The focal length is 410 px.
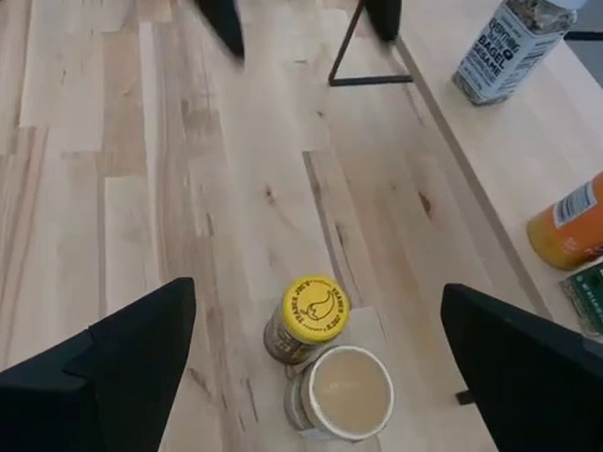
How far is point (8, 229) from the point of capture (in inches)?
14.81

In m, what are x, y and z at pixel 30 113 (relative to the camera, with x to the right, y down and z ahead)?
(-0.303, -0.126, 0.441)

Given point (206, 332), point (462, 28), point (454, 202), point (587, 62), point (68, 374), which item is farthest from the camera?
point (587, 62)

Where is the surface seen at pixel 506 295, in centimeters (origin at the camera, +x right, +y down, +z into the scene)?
(22.5, 7.7, 45.5)

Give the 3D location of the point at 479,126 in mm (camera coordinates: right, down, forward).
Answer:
(152, -86, 356)

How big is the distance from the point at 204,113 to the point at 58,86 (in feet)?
0.56

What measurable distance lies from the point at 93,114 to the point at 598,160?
0.51 m

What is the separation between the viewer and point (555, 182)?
343 millimetres

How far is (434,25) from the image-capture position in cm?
41.2

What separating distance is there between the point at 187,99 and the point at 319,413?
39.3cm

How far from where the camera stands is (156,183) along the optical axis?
1.417 ft

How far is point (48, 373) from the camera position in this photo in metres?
0.06

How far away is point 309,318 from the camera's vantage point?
0.933ft

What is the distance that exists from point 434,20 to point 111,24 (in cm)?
40.6

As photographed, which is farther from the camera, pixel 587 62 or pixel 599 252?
pixel 587 62

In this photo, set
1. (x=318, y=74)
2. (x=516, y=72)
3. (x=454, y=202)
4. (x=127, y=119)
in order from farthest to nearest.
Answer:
(x=318, y=74) > (x=454, y=202) > (x=127, y=119) > (x=516, y=72)

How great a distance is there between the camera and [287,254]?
1.392ft

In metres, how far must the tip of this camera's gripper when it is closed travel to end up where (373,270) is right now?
0.34

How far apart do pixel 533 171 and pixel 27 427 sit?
37.9cm

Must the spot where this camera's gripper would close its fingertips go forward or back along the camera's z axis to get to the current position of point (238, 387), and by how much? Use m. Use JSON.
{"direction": "forward", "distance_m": 0.244}

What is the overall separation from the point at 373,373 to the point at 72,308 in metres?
0.27

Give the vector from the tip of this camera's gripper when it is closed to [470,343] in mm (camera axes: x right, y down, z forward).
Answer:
(33, 8, -14)

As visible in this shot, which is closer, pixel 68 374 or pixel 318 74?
pixel 68 374

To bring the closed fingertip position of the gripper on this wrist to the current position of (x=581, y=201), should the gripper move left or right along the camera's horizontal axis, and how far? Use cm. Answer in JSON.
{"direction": "right", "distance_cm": 17.4}

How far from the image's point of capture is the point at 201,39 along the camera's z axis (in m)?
0.55

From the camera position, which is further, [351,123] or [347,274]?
[351,123]

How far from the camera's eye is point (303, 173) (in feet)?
1.57
